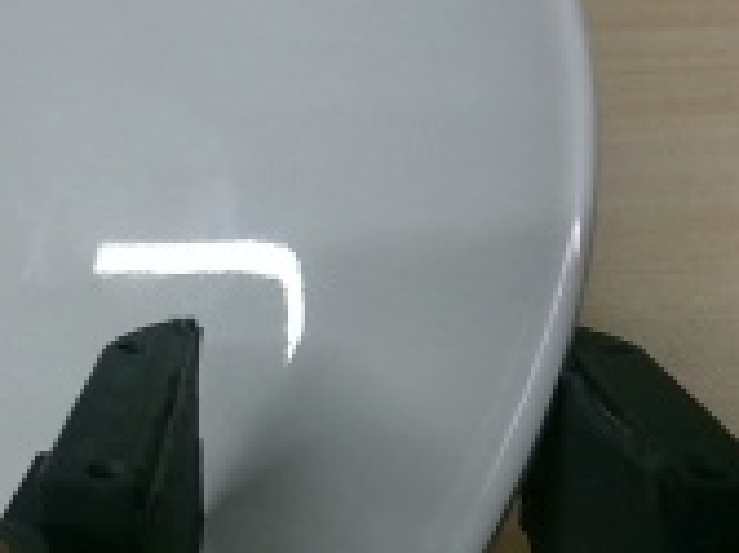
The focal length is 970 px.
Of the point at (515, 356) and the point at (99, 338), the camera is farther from the point at (99, 338).
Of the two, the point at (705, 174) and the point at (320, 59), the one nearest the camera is the point at (320, 59).
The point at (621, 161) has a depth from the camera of 0.176 m.
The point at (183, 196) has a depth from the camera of 0.130 m.
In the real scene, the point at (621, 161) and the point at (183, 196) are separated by 0.084 m, point to point.
